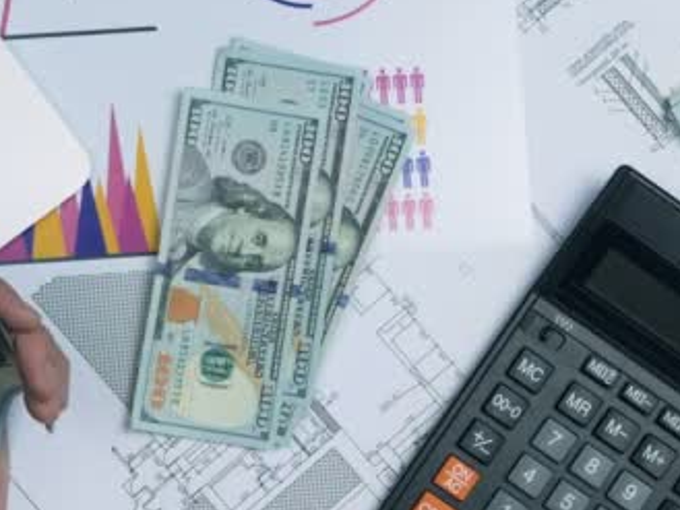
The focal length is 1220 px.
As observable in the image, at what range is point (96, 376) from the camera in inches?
26.2

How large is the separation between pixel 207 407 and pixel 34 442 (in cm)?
10

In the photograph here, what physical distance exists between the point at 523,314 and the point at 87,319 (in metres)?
0.24

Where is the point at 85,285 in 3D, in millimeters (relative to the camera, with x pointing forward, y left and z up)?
(670, 142, -17)

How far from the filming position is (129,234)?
0.68m

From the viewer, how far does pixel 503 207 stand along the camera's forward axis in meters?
0.70

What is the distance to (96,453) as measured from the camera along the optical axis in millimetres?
662

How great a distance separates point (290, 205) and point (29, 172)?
15 cm

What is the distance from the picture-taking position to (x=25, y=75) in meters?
0.66

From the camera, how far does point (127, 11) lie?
690 mm

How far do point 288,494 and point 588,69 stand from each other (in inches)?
11.8

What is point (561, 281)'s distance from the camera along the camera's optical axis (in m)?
0.68

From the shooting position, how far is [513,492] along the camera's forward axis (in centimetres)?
67

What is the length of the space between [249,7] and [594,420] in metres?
0.30

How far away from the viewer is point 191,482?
67cm

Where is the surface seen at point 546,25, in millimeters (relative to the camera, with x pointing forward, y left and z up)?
(722, -119, 133)

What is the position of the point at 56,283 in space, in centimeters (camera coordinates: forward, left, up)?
(67, 16, -2)

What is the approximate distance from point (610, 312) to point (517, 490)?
0.11m
